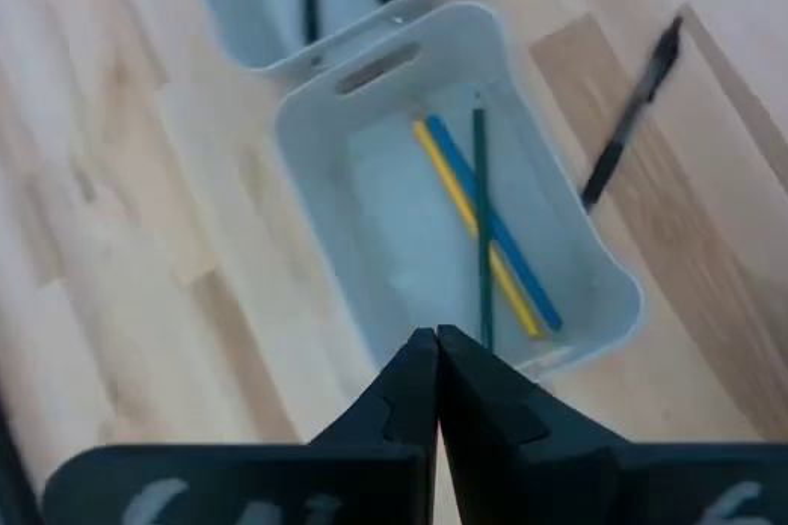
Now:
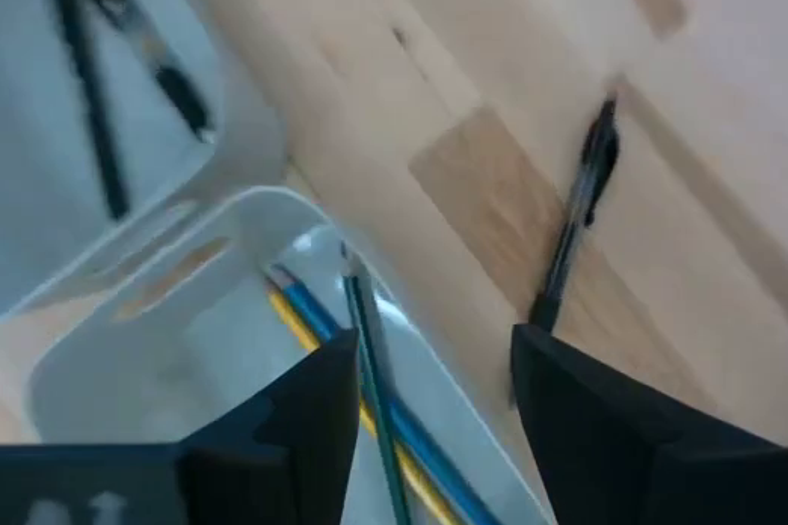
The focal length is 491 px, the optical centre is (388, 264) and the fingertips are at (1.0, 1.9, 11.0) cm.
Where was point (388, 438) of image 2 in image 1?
[485, 241]
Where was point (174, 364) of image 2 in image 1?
[333, 166]
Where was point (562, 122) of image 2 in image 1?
[642, 30]
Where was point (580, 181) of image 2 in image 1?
[649, 69]
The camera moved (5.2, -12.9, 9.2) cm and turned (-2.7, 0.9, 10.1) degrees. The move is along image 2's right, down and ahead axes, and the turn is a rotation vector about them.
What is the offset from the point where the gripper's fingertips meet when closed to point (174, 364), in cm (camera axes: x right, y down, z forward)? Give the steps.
Match in image 1: (333, 166)
Lens distortion: small
Without the rotation = (333, 166) rotated by (2.7, -0.9, -10.1) degrees = (306, 154)
Shift in y = 154 - 364 = -210 px
Pixels from centre = 154 - 264 = -110 px
Depth = (focal length · move down - pixels from centre · move ahead) / shift = (491 · (-12.9) - (-110) · 9.2) / (-210) = (-6333.9 - (-1012)) / (-210) = -5321.9 / (-210) = 25.3 cm
Right of the camera = (x - centre x) · depth / focal length = (174 - 388) · 25.3 / 491 = -11.0 cm
Down from the camera = (y - centre y) · depth / focal length = (364 - 264) · 25.3 / 491 = 5.2 cm
From the fingertips = (right, down, depth) - fingertips = (-11.0, 5.2, 25.3) - (1.0, 1.9, 11.0) = (-12.0, 3.3, 14.3) cm
Would the fingertips close on that exact spot? no
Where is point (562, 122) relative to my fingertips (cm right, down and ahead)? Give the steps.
Match in image 1: (642, 30)
Lens distortion: small
Without the rotation = (642, 30) rotated by (2.7, -0.9, -10.1) degrees = (591, -39)
Shift in y = -39 - 122 = -161 px
Pixels from centre = -39 - 264 = -303 px
Depth = (focal length · move down - pixels from centre · move ahead) / shift = (491 · (-12.9) - (-303) · 9.2) / (-161) = (-6333.9 - (-2787.6)) / (-161) = -3546.3 / (-161) = 22.0 cm
Right of the camera = (x - centre x) · depth / focal length = (562 - 388) · 22.0 / 491 = 7.8 cm
Down from the camera = (y - centre y) · depth / focal length = (122 - 264) · 22.0 / 491 = -6.4 cm
From the fingertips = (right, down, depth) - fingertips = (7.8, -6.4, 22.0) - (1.0, 1.9, 11.0) = (6.8, -8.3, 11.0) cm
Would the fingertips close on that exact spot? no
